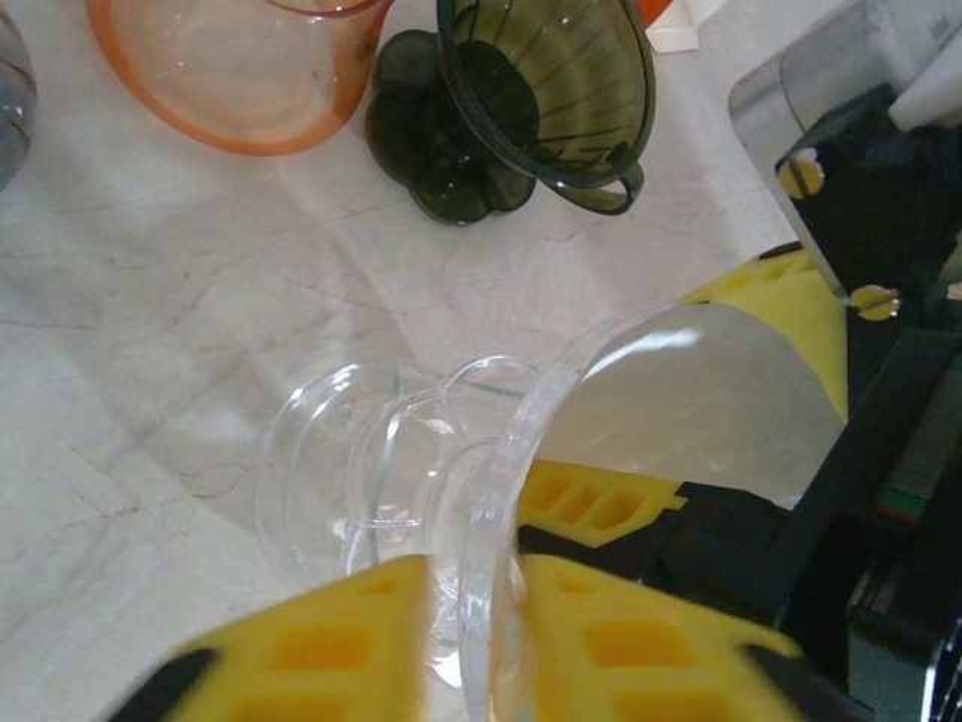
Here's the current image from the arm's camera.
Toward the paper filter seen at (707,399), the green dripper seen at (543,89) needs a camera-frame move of 2.6 centimeters right, 13.8 centimeters down and 12.8 centimeters back.
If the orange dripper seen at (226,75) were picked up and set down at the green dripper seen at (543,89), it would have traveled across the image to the right.
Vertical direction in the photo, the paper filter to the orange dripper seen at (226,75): up.
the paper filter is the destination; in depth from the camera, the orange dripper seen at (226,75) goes closer
